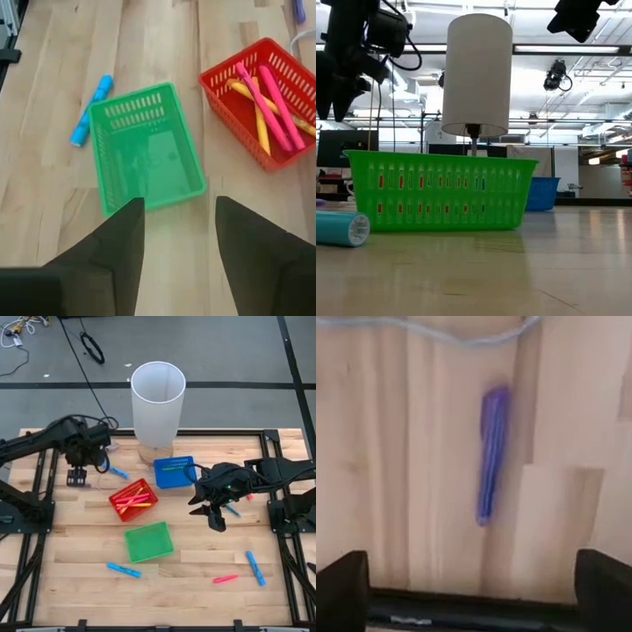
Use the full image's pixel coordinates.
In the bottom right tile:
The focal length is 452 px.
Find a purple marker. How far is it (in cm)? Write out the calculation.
Pixel: (493, 451)
Edge pixels: (486, 526), (497, 385)
Span in the image = √((497 − 486)² + (526 − 385)²) = 141 px
True span ≈ 8.4 cm
Distance = focal length × true span / span in the image = 452 × 8.4 / 141 = 26.9 cm
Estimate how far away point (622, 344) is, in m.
0.222
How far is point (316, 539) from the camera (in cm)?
30.6
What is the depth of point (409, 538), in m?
0.295
